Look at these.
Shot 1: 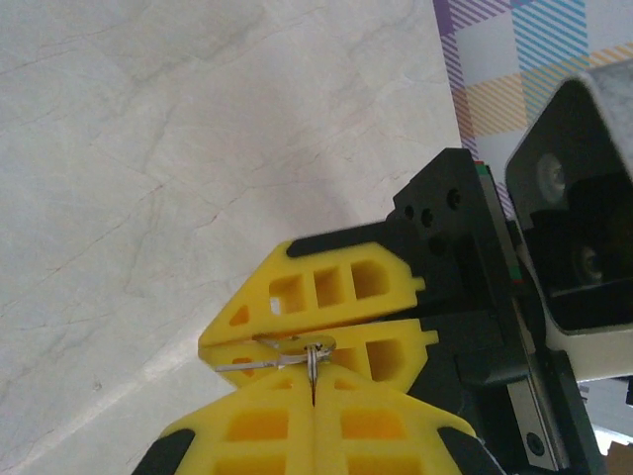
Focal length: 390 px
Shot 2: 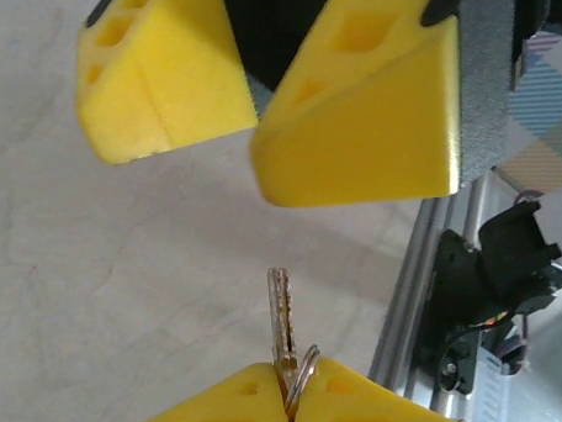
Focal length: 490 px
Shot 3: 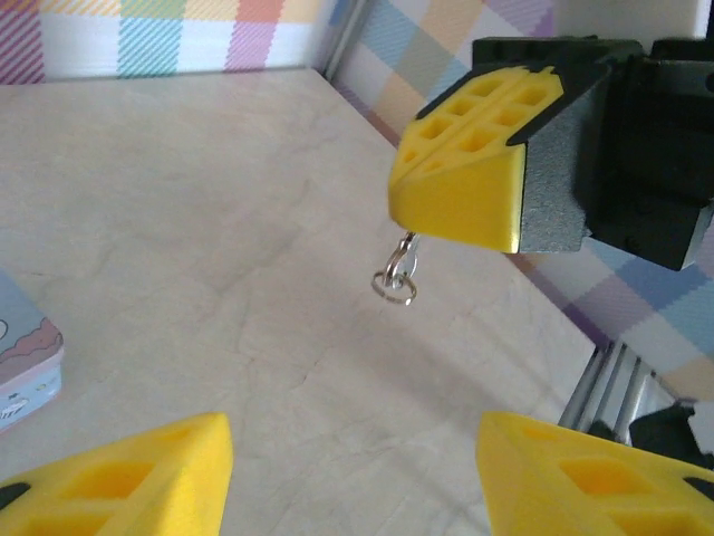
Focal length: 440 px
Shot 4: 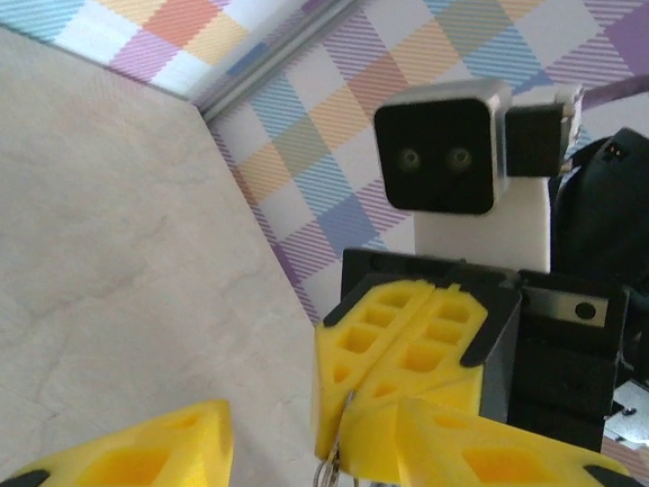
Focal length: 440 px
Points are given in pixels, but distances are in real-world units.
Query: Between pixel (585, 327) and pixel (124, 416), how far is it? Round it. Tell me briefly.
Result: Straight line: 35cm.
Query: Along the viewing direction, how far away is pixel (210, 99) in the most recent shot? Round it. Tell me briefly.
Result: I'd estimate 85cm.
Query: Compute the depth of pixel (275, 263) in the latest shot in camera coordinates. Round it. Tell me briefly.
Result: It's 76cm away.
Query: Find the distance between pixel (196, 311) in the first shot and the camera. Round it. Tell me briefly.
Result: Somewhere near 34cm.
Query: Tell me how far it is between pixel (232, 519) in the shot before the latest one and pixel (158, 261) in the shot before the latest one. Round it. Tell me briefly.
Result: Looks like 25cm.
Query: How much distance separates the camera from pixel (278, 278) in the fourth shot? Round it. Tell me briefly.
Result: Looks like 74cm.
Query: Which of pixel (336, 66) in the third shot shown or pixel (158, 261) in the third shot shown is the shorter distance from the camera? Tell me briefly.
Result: That would be pixel (158, 261) in the third shot shown.
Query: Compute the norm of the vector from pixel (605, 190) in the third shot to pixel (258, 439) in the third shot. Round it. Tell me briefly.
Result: Approximately 33cm.
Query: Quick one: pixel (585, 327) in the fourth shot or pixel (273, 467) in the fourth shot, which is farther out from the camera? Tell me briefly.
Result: Pixel (273, 467) in the fourth shot is further away.
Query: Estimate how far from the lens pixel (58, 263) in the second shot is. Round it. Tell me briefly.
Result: It's about 37cm away.
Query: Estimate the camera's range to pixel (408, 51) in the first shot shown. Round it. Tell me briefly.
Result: Around 53cm.
